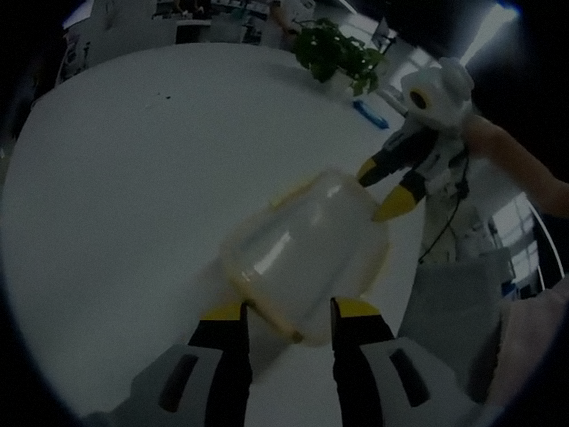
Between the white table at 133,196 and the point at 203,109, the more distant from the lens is the point at 203,109.
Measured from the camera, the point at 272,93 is 42 centimetres away.
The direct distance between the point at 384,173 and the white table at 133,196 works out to 31 centimetres.
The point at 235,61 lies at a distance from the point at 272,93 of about 28 centimetres.
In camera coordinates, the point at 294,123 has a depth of 38 centimetres.
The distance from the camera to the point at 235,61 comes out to 49 centimetres.
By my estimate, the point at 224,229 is 20 centimetres from the camera.
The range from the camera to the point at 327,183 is 21 centimetres.
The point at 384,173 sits 22 centimetres from the camera.
